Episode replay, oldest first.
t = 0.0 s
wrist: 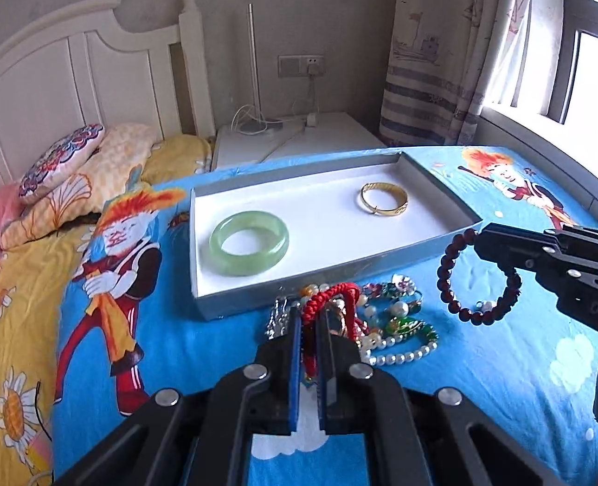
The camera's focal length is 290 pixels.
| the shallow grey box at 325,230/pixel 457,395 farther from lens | The shallow grey box at 325,230. |
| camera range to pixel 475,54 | 48.3 centimetres. |
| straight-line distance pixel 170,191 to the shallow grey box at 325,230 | 23.5 centimetres. |
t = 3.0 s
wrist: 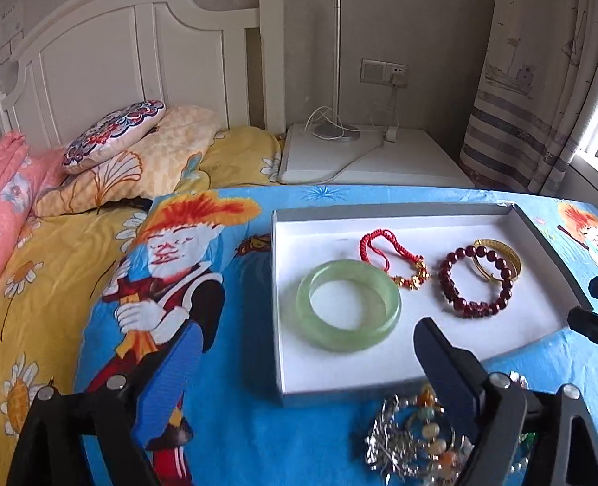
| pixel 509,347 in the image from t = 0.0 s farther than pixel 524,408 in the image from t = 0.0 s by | 4.2 centimetres. |
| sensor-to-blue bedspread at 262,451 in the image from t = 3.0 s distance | 13.8 centimetres. |
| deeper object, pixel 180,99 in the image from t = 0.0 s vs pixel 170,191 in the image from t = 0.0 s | Pixel 180,99 in the image from t = 0.0 s. |
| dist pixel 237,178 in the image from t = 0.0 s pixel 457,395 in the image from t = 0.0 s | 31.8 centimetres. |
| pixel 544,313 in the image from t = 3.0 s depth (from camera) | 19.2 centimetres. |
